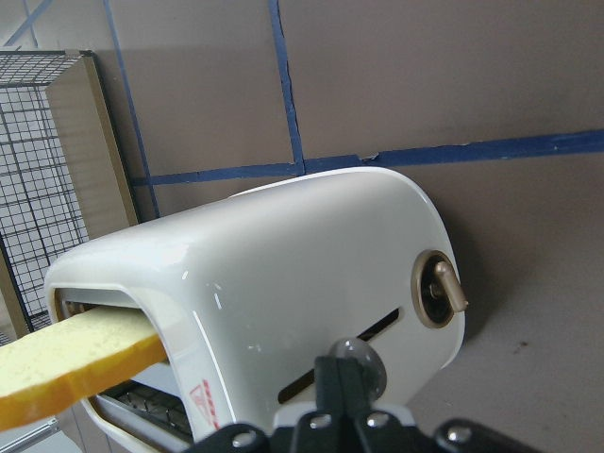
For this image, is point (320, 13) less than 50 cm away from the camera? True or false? True
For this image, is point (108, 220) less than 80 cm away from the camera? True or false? True
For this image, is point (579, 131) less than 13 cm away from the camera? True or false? False
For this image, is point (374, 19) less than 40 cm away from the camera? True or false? True
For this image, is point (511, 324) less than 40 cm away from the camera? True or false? True
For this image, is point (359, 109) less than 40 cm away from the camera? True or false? True
